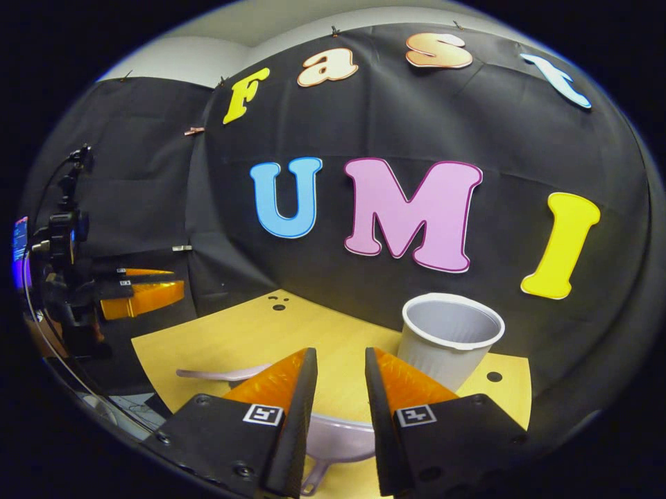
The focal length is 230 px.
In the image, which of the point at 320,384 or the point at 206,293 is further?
the point at 206,293

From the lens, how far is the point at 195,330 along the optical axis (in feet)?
2.223

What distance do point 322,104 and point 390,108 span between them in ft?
0.752

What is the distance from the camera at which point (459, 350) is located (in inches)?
12.38

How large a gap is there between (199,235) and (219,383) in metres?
0.869

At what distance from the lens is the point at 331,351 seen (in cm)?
65.9

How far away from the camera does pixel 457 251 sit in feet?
1.651

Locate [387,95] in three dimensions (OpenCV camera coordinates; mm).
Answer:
(138, -471, 446)

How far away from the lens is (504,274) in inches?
17.63

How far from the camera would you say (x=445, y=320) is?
53.6 cm

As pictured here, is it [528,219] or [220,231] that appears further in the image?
[220,231]

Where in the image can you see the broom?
[233,374]

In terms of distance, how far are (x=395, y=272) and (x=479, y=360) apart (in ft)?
1.227

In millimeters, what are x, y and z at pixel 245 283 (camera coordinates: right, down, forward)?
(-460, 200, 1085)

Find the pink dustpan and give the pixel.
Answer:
[338,436]

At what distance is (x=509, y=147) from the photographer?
1.100ft

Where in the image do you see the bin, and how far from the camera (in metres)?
[446, 343], 0.323 metres

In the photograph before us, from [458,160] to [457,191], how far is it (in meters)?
0.088

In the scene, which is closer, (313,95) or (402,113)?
(402,113)

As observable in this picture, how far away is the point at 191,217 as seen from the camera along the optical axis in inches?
39.63
